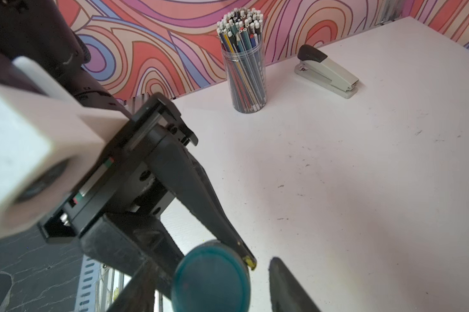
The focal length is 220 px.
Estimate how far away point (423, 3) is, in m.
0.518
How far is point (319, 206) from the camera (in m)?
0.354
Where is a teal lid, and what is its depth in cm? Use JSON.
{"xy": [209, 293], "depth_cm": 8.8}
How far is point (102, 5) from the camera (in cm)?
49.3
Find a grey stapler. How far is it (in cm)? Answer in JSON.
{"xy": [316, 67], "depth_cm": 48.3}
